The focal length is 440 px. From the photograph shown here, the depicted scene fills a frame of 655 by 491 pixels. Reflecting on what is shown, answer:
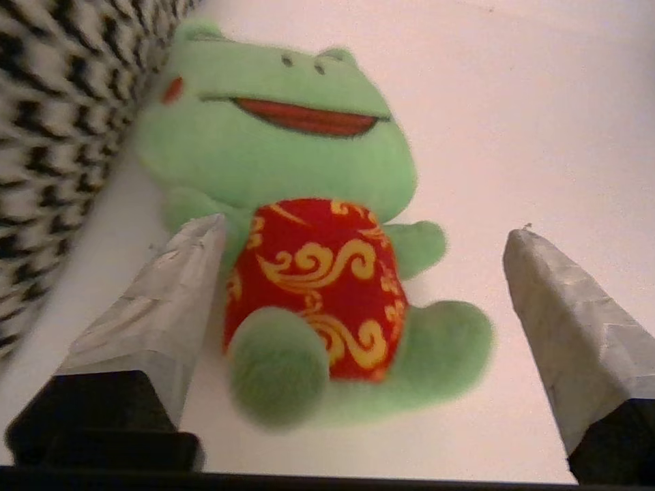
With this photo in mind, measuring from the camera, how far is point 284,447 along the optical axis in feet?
0.580

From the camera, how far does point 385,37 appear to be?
330 mm

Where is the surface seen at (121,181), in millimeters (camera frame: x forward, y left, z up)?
(222, 103, 32)

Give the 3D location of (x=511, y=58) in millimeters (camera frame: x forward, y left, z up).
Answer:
(363, -151, 153)

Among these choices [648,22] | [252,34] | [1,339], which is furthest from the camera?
[648,22]

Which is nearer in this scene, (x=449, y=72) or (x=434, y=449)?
(x=434, y=449)

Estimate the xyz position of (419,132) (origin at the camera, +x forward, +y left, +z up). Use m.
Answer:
(0.289, -0.060, 0.073)

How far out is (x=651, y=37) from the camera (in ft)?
1.415

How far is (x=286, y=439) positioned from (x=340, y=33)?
27.0 cm

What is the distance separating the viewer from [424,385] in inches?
6.12

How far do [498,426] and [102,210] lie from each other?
21.3cm

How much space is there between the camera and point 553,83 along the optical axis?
14.26 inches

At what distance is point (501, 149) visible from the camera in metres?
0.303

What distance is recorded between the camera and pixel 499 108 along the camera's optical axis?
0.326 m

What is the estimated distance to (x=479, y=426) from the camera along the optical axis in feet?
0.659

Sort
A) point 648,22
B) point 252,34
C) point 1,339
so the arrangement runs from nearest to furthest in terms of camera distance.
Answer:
point 1,339 → point 252,34 → point 648,22

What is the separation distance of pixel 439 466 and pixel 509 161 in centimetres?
20.2

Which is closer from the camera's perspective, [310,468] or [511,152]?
[310,468]

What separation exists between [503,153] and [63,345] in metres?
0.278

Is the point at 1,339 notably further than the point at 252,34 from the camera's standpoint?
No

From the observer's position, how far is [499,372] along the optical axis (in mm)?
218

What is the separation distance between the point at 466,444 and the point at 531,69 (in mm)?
305

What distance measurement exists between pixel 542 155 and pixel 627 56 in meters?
0.208
